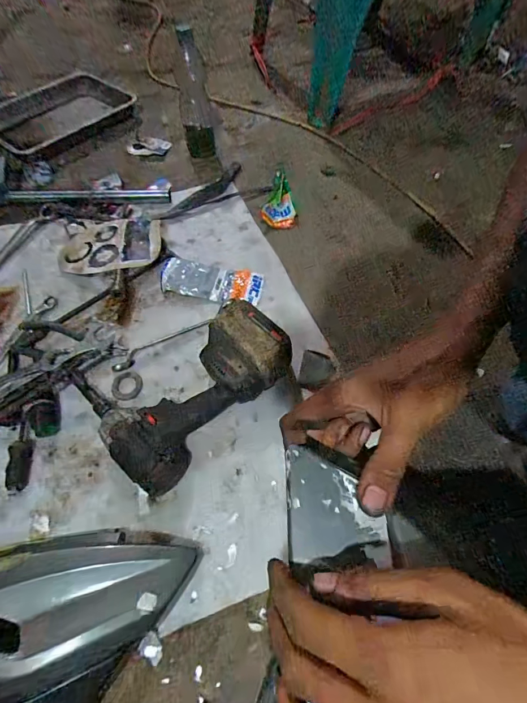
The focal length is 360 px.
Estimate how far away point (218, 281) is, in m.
0.626
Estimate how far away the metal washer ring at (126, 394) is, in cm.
54.3
